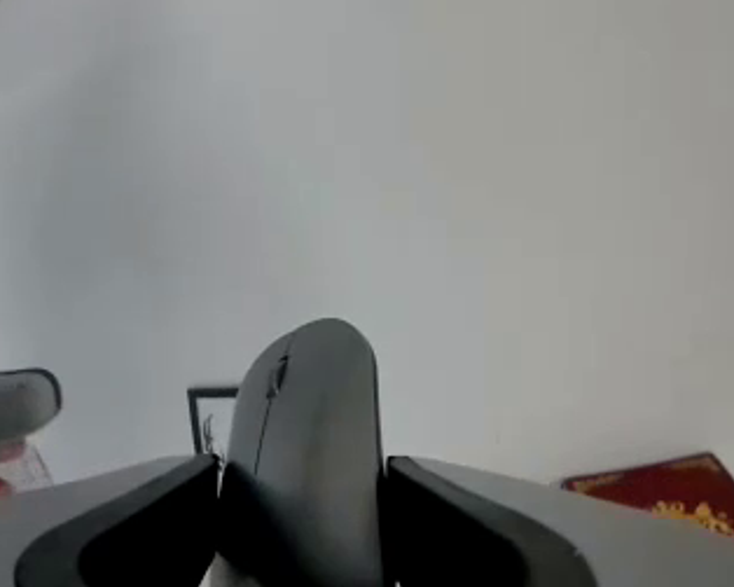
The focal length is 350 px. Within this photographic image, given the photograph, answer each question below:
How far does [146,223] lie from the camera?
0.53 m

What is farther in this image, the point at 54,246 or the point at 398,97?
the point at 54,246

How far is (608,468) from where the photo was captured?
359 mm

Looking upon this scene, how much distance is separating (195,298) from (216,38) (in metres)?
0.41

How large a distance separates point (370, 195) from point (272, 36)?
269 millimetres

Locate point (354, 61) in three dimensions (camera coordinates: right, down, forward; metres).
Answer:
(-0.007, -0.277, 0.380)

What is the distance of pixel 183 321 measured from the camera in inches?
21.06

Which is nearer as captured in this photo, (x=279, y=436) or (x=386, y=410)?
(x=279, y=436)

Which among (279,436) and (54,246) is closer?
(279,436)

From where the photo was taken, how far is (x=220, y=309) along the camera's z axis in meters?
0.50

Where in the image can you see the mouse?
(302, 503)

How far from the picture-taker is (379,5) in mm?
358

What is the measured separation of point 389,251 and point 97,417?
2.777 feet

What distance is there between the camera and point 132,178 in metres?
0.53

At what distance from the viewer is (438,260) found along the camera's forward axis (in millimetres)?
390

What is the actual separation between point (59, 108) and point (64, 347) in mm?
621

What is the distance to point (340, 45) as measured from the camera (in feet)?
1.25

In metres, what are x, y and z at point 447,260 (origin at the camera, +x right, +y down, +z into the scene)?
(0.088, -0.035, 0.387)
